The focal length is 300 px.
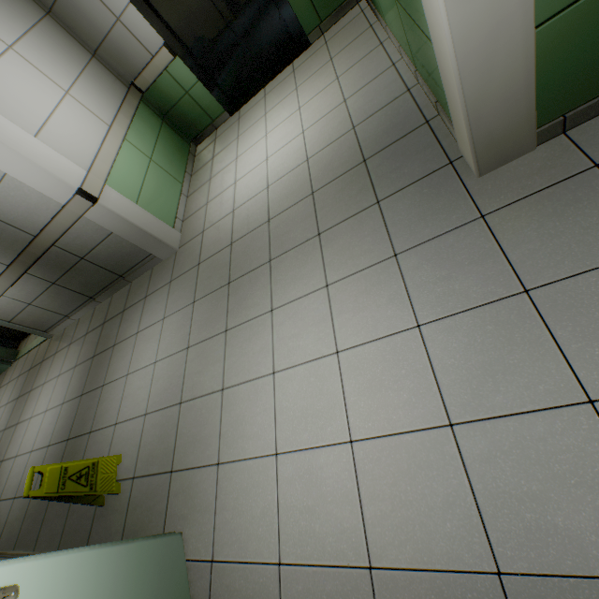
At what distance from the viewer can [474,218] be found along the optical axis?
66.2 inches

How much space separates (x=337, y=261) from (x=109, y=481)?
2597 millimetres

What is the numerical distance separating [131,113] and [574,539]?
5.42 m

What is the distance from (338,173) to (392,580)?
2.59m

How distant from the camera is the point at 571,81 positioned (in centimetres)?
139

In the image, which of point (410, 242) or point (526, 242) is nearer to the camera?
point (526, 242)

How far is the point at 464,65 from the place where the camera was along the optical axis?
128 centimetres

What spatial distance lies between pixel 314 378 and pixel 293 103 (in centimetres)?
334

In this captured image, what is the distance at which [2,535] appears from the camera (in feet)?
11.1

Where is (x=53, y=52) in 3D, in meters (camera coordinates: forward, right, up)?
(3.36, -2.76, 2.77)

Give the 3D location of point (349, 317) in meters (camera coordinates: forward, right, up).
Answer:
(1.89, 0.32, -0.12)

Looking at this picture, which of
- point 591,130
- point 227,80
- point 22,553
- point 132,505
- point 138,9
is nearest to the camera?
point 591,130

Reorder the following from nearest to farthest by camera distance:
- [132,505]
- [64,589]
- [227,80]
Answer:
1. [64,589]
2. [132,505]
3. [227,80]

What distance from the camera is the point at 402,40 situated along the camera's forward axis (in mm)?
2375

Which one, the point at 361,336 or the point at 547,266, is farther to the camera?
the point at 361,336

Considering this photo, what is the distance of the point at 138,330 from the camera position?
3514 mm

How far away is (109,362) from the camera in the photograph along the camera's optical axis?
142 inches

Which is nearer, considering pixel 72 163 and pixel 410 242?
pixel 410 242

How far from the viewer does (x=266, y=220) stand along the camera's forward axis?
2.90m

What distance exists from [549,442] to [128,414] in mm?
3199

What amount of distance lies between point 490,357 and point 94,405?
387 cm

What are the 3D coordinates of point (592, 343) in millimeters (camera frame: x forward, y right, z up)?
(1183, 1159, -172)

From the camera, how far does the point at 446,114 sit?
77.3 inches
